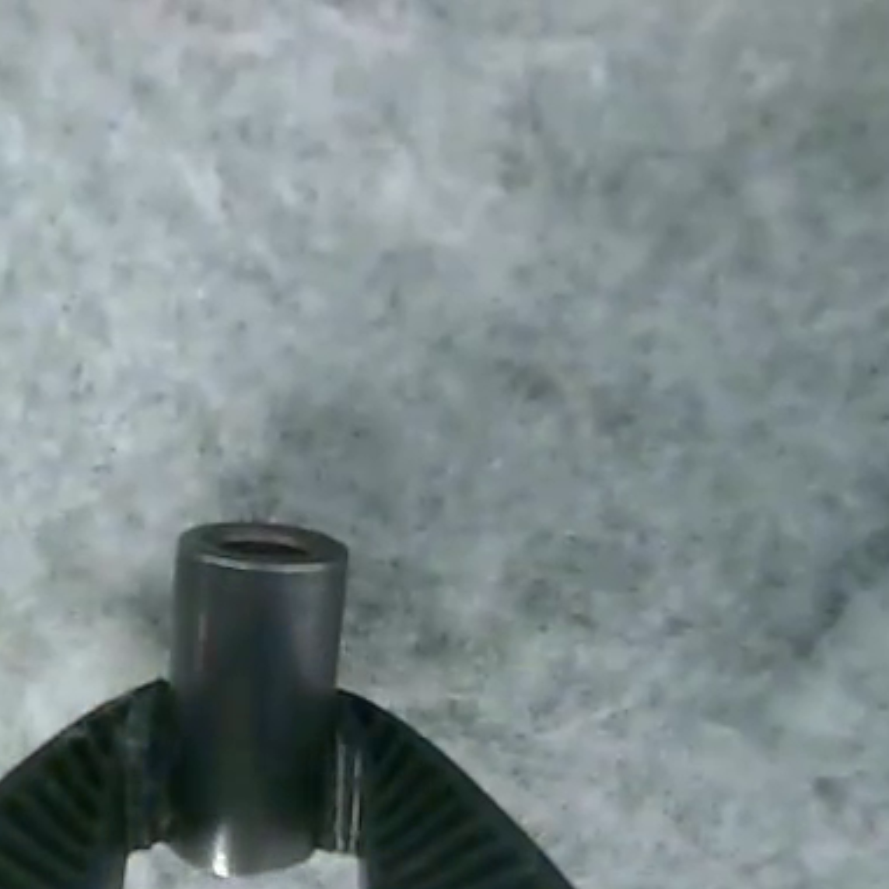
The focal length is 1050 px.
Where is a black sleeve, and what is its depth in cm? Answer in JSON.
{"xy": [257, 607], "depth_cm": 10.7}
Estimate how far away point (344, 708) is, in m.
0.122
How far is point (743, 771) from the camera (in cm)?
14.0
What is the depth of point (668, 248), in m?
0.118
